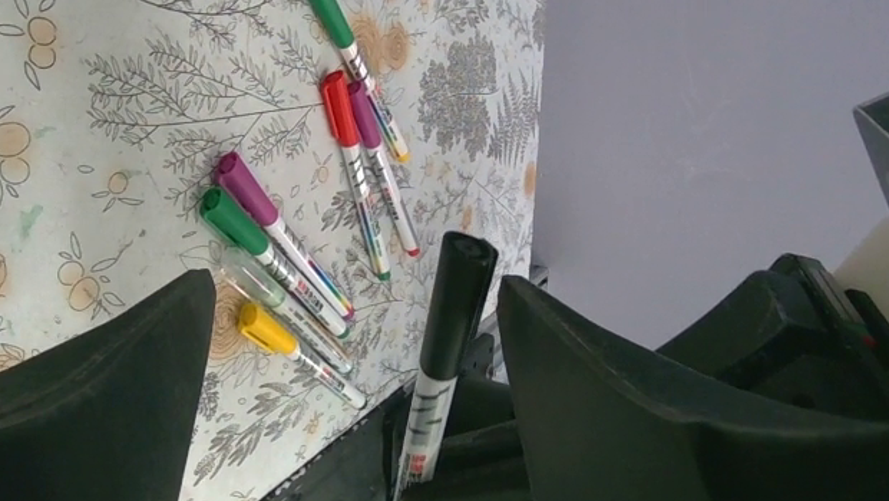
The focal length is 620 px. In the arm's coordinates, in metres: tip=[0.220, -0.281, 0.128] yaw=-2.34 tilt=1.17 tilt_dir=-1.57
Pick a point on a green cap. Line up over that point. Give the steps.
Green cap: pixel (222, 214)
Spot straight below the gripper: (358, 285)
Gap right in the image ≈ 0.070 m, ignoring height (the point only appears left of the landing spot because of the viewpoint)
Gap up in the image ≈ -0.005 m, ignoring height (the point only appears above the landing spot because of the viewpoint)
Image right, in the arm's axes = (cos(yaw), sin(yaw)) = (cos(-2.34), sin(-2.34)) = (-0.696, -0.718)
Image up, in the arm's axes = (-sin(yaw), cos(yaw)) = (0.718, -0.696)
Move = gap right × image right + gap up × image up = 0.070 × (-0.696, -0.718) + (-0.005) × (0.718, -0.696) = (-0.052, -0.047) m
Goal = tip + move = (0.220, -0.281) + (-0.052, -0.047) = (0.168, -0.328) m
Length of the move = √((-0.052)² + (-0.047)²) = 0.070 m
Lined up before the move (within 0.02 m)? 0.070 ≥ 0.02, so no
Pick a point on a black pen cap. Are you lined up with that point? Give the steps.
Black pen cap: pixel (468, 254)
Spot straight below the gripper: (358, 285)
Gap right in the image ≈ 0.001 m
Gap up in the image ≈ 0.011 m
Image right, in the arm's axes = (cos(yaw), sin(yaw)) = (cos(-2.34), sin(-2.34)) = (-0.696, -0.718)
Image up, in the arm's axes = (-sin(yaw), cos(yaw)) = (0.718, -0.696)
Move = gap right × image right + gap up × image up = 0.001 × (-0.696, -0.718) + 0.011 × (0.718, -0.696) = (0.007, -0.008) m
Goal = tip + move = (0.220, -0.281) + (0.007, -0.008) = (0.227, -0.289) m
Length of the move = √(0.007² + (-0.008)²) = 0.011 m
Lined up (within 0.02 m)? 0.011 < 0.02, so yes
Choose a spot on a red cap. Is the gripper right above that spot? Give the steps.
Red cap: pixel (336, 99)
Spot straight below the gripper: (358, 285)
Gap right in the image ≈ 0.158 m, ignoring height (the point only appears left of the landing spot because of the viewpoint)
Gap up in the image ≈ 0.043 m
Image right, in the arm's axes = (cos(yaw), sin(yaw)) = (cos(-2.34), sin(-2.34)) = (-0.696, -0.718)
Image up, in the arm's axes = (-sin(yaw), cos(yaw)) = (0.718, -0.696)
Move = gap right × image right + gap up × image up = 0.158 × (-0.696, -0.718) + 0.043 × (0.718, -0.696) = (-0.079, -0.143) m
Goal = tip + move = (0.220, -0.281) + (-0.079, -0.143) = (0.141, -0.424) m
Length of the move = √((-0.079)² + (-0.143)²) = 0.163 m
Lined up (within 0.02 m)? 0.163 ≥ 0.02, so no
